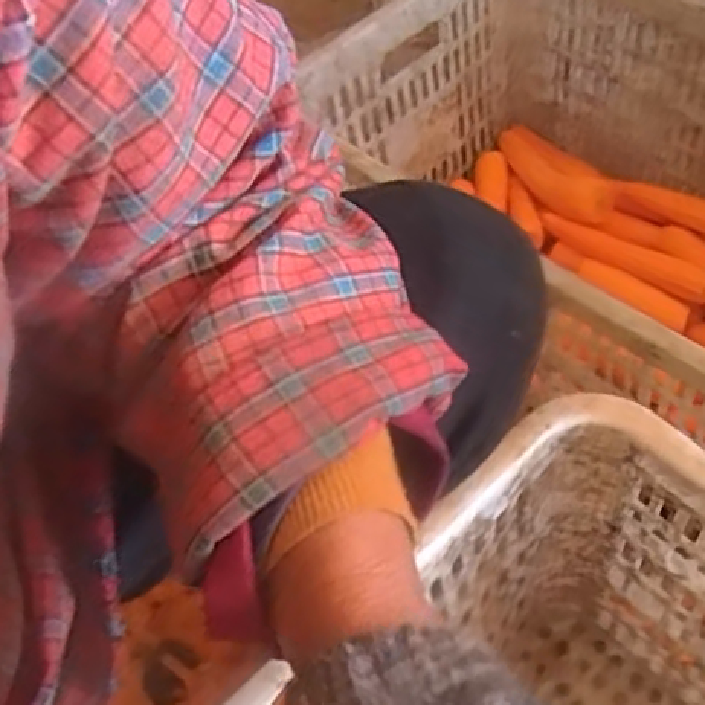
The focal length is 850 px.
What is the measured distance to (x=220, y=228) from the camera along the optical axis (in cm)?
31.3

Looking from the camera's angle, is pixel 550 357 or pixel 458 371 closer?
pixel 458 371

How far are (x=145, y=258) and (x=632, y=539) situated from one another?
361mm

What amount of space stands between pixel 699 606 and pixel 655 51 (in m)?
0.51

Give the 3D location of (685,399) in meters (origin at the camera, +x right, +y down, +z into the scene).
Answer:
(0.233, 0.032, 0.559)

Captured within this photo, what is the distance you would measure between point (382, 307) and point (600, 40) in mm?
613

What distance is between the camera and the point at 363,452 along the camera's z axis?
0.28m

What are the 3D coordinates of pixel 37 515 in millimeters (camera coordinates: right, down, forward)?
(-124, 67, 392)

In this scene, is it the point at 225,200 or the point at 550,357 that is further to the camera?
the point at 550,357

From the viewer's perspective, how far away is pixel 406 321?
0.31 meters

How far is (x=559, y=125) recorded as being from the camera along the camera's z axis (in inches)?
35.71

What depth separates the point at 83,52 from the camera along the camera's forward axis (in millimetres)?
229

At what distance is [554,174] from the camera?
2.780 ft

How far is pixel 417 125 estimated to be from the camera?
2.726 ft

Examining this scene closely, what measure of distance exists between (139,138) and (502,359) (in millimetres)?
192

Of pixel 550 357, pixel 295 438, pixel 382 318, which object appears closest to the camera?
pixel 295 438

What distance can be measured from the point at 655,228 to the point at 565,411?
447 mm

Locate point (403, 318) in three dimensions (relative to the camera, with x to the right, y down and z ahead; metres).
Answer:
(0.021, -0.013, 0.313)

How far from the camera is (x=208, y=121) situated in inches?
11.34

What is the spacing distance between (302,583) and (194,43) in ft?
0.54

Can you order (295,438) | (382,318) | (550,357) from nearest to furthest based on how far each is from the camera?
1. (295,438)
2. (382,318)
3. (550,357)

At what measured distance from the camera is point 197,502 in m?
0.28
